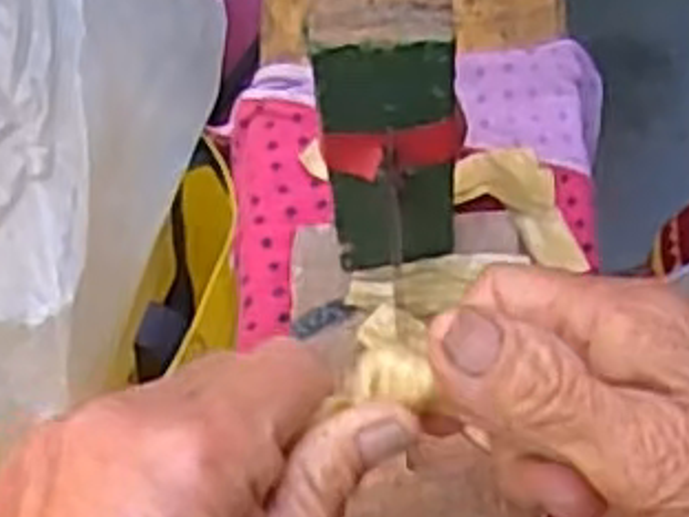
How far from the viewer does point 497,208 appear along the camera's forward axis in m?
0.437

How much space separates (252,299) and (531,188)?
0.349 feet

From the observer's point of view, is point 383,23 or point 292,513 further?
point 383,23

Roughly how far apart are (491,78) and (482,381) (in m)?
0.225

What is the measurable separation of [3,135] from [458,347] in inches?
14.26

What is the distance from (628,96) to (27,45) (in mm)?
526

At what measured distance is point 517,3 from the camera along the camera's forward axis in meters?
0.501

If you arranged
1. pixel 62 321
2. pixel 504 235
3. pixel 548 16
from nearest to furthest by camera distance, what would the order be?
pixel 504 235 → pixel 548 16 → pixel 62 321

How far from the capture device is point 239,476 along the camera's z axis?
260 millimetres

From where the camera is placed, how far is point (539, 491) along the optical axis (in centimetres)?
30.7

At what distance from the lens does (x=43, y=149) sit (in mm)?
580

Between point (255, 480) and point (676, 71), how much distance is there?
2.541 ft

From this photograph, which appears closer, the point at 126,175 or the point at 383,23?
the point at 383,23

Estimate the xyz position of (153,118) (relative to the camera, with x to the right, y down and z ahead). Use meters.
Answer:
(-0.092, -0.068, 0.607)

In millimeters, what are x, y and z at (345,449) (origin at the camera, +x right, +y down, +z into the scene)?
(0, 44, 288)

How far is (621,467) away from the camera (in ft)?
0.882

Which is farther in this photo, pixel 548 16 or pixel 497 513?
pixel 548 16

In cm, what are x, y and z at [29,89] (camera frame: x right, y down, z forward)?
(-14.4, -7.7, 57.6)

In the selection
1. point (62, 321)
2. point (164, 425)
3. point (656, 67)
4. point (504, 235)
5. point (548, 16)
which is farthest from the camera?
point (656, 67)

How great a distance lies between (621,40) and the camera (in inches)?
38.29

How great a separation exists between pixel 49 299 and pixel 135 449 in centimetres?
32.5

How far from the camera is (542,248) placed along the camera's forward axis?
439 millimetres

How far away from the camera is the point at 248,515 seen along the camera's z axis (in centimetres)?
26.3
